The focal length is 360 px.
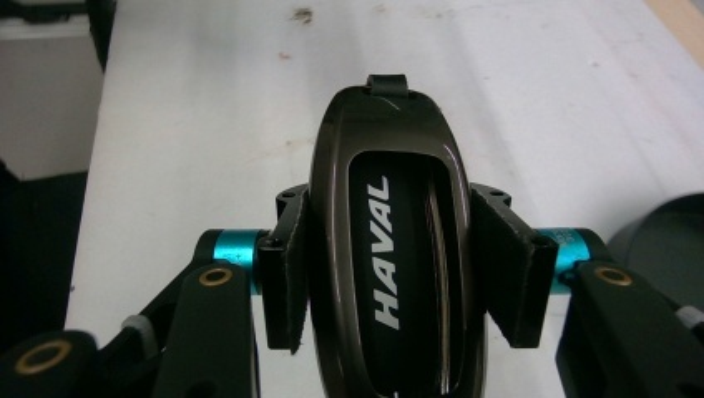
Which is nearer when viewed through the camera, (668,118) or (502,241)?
(502,241)

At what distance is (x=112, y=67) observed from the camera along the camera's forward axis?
0.976 feet

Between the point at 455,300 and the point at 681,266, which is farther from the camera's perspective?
the point at 681,266

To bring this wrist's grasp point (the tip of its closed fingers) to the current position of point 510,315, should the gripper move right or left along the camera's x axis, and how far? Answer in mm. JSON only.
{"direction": "right", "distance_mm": 25}

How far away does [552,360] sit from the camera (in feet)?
0.660

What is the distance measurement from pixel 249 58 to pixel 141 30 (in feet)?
0.349

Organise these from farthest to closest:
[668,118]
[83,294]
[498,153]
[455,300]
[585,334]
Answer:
[668,118] → [498,153] → [83,294] → [455,300] → [585,334]

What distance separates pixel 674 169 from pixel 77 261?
0.414 metres

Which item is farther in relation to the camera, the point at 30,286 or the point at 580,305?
the point at 30,286

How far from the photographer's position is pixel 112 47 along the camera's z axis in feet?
1.013

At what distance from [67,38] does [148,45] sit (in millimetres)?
1275

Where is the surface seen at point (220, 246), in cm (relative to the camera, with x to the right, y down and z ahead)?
(-2.9, 1.1, 8.0)

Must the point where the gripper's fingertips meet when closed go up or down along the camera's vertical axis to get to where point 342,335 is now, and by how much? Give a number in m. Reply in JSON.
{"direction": "down", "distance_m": 0.023}

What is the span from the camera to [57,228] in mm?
364

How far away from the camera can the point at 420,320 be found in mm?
85

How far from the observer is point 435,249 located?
89 mm

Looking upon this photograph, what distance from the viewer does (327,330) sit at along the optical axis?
0.267 ft

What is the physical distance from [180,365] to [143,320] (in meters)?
0.023

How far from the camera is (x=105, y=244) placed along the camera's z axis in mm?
226

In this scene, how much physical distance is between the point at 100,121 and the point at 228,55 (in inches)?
4.41

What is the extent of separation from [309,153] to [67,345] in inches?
8.54

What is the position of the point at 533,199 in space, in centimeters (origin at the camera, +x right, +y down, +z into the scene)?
(12.6, 0.1, 24.9)

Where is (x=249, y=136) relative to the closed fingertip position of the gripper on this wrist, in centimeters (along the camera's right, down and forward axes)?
(-8.4, -5.2, 15.5)

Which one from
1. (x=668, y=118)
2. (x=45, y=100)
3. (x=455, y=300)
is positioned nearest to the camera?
(x=455, y=300)

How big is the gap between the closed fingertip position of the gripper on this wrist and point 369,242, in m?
0.025

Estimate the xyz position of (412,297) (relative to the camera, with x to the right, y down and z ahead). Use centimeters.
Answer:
(1.5, 2.4, 8.6)

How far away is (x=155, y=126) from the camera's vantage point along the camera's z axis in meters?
0.270
